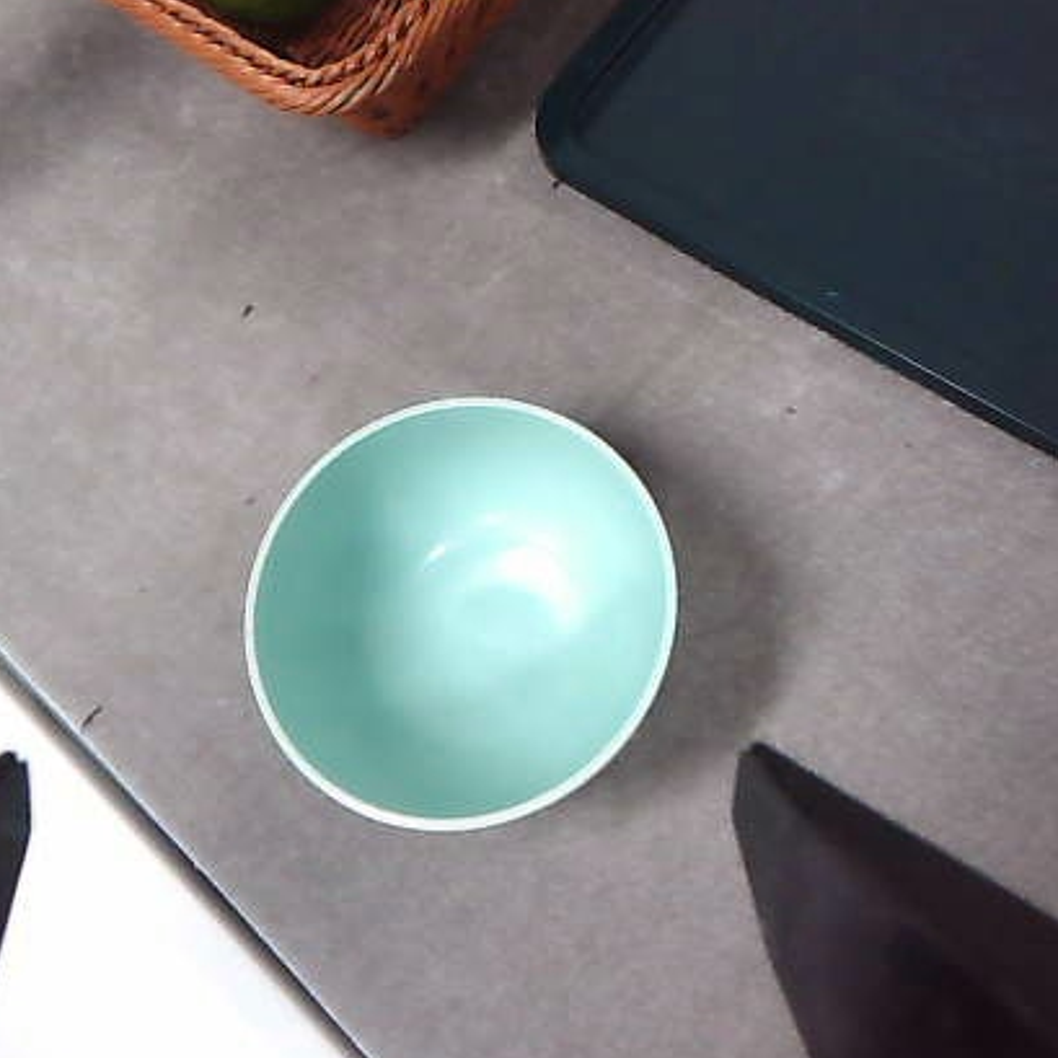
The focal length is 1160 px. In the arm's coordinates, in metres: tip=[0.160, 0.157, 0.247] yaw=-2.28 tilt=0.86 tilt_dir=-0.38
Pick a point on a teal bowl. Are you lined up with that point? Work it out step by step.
Teal bowl: pixel (461, 611)
Spot straight below the gripper: (679, 946)
Offset right in the image ≈ -0.055 m
Offset up in the image ≈ 0.098 m
Image right, in the arm's axes = (cos(yaw), sin(yaw)) = (cos(-2.28), sin(-2.28)) = (-0.651, -0.759)
Image up, in the arm's axes = (-sin(yaw), cos(yaw)) = (0.759, -0.651)
Move = offset right × image right + offset up × image up = -0.055 × (-0.651, -0.759) + 0.098 × (0.759, -0.651) = (0.110, -0.022) m
New position = tip + move = (0.160, 0.157) + (0.110, -0.022) = (0.270, 0.135) m
Length of the move = √(0.110² + (-0.022)²) = 0.112 m
Lined up (within 0.02 m)? 0.112 ≥ 0.02, so no
